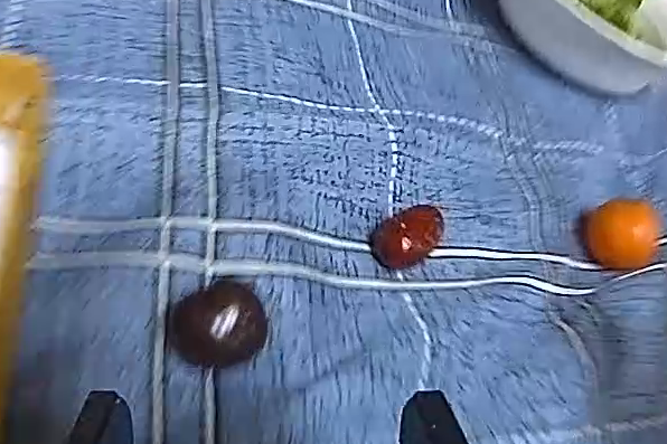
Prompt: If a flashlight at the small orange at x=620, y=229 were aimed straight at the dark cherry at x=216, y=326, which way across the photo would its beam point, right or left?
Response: left

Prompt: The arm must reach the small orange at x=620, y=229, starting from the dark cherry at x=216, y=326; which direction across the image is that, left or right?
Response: right

